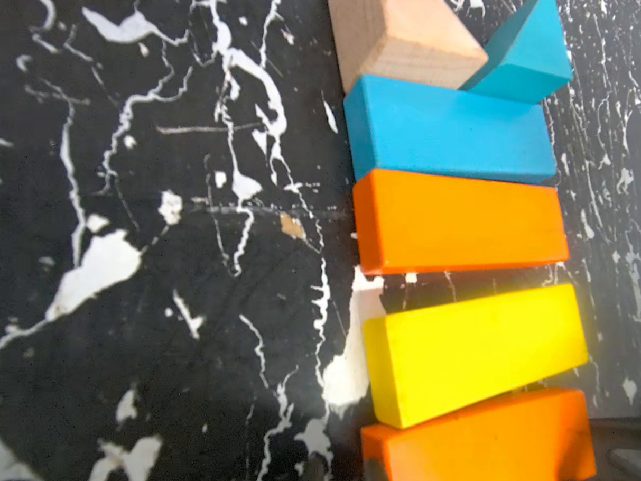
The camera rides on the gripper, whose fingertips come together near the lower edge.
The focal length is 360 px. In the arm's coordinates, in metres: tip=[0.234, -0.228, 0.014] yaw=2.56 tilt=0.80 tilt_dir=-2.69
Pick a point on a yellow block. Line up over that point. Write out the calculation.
Yellow block: at (449, 355)
Spot straight below the gripper: (334, 471)
Gap right in the picture ≈ 0.029 m
Gap up in the picture ≈ 0.030 m
Picture right, in the arm's axes = (cos(yaw), sin(yaw)) = (cos(2.56), sin(2.56)) = (-0.836, 0.549)
Picture up, in the arm's axes = (-sin(yaw), cos(yaw)) = (-0.549, -0.836)
Move = gap right * picture right + gap up * picture up = 0.029 * (-0.836, 0.549) + 0.030 * (-0.549, -0.836) = (-0.041, -0.009) m
Target = tip + move = (0.234, -0.228) + (-0.041, -0.009) = (0.193, -0.237) m
Distance to move = sqrt((-0.041)^2 + (-0.009)^2) = 0.042 m
Lined up before the move (within 0.02 m)? 0.042 >= 0.02, so no
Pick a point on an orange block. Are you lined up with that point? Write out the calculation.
Orange block: at (491, 456)
Spot straight below the gripper: (334, 471)
Gap right in the picture ≈ 0.044 m
Gap up in the picture ≈ 0.002 m
Picture right, in the arm's axes = (cos(yaw), sin(yaw)) = (cos(2.56), sin(2.56)) = (-0.836, 0.549)
Picture up, in the arm's axes = (-sin(yaw), cos(yaw)) = (-0.549, -0.836)
Move = gap right * picture right + gap up * picture up = 0.044 * (-0.836, 0.549) + 0.002 * (-0.549, -0.836) = (-0.038, 0.022) m
Target = tip + move = (0.234, -0.228) + (-0.038, 0.022) = (0.196, -0.206) m
Distance to move = sqrt((-0.038)^2 + 0.022^2) = 0.044 m
Lined up (within 0.02 m)? 0.044 >= 0.02, so no
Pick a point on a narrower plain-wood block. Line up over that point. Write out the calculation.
Narrower plain-wood block: at (403, 38)
Spot straight below the gripper: (334, 471)
Gap right in the picture ≈ 0.007 m
Gap up in the picture ≈ 0.113 m
Picture right, in the arm's axes = (cos(yaw), sin(yaw)) = (cos(2.56), sin(2.56)) = (-0.836, 0.549)
Picture up, in the arm's axes = (-sin(yaw), cos(yaw)) = (-0.549, -0.836)
Move = gap right * picture right + gap up * picture up = 0.007 * (-0.836, 0.549) + 0.113 * (-0.549, -0.836) = (-0.068, -0.091) m
Target = tip + move = (0.234, -0.228) + (-0.068, -0.091) = (0.166, -0.319) m
Distance to move = sqrt((-0.068)^2 + (-0.091)^2) = 0.114 m
Lined up before the move (within 0.02 m)? 0.114 >= 0.02, so no
